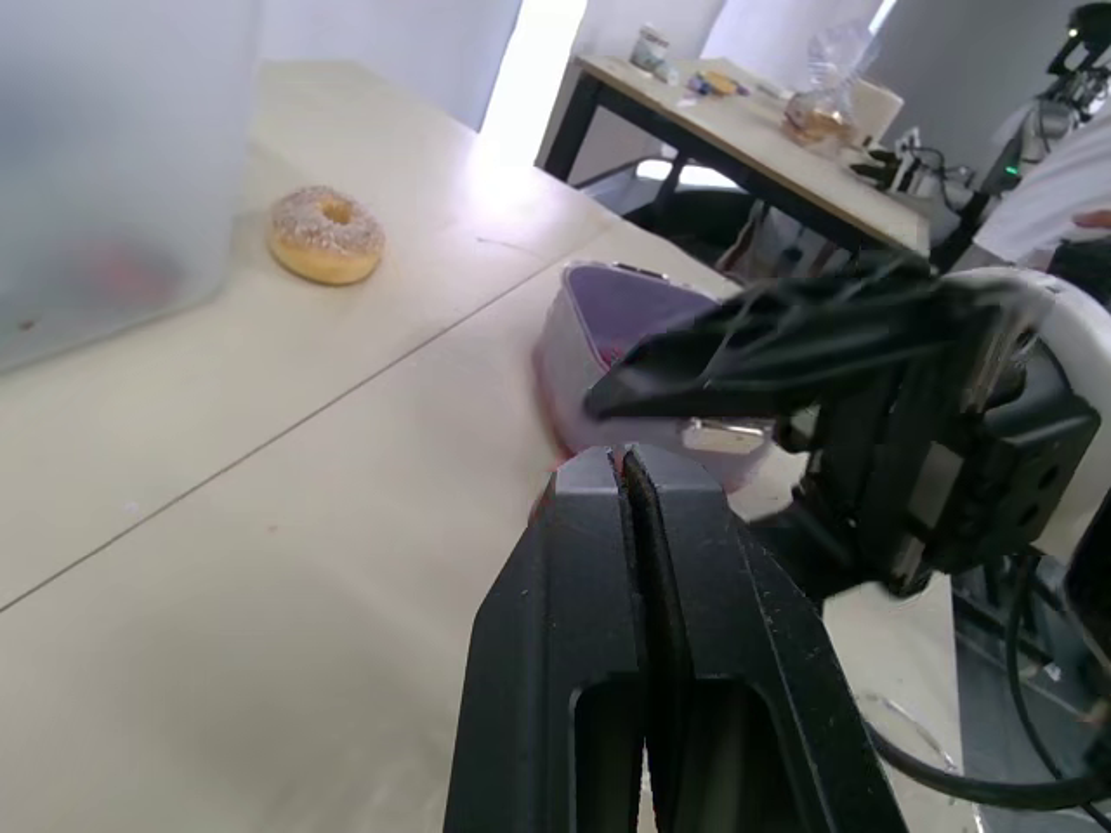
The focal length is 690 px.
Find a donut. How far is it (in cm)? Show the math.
Location: (325, 238)
Opposite edges: (273, 210), (377, 262)
Size in pixels = √((377 - 273)² + (262 - 210)²) = 116 px
Physical size ≈ 7.2 cm
Distance = focal length · physical size / size in pixels = 690 · 7.2 / 116 = 42.8 cm
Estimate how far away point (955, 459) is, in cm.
13.0
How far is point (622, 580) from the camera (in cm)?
6.5
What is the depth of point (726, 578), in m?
0.066
